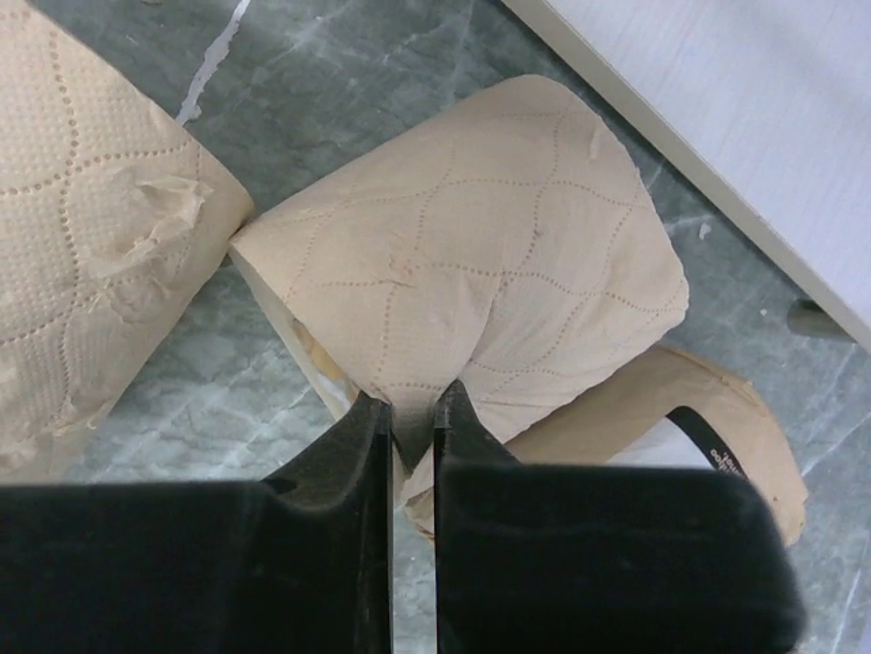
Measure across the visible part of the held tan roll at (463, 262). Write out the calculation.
Real span ≈ 9.7 cm
Edges: (390, 142), (554, 409)
Span in the image = √((554 - 390)² + (409 - 142)²) = 313 px
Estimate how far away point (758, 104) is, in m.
0.229
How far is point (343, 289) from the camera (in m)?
0.130
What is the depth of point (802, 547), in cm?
39.1
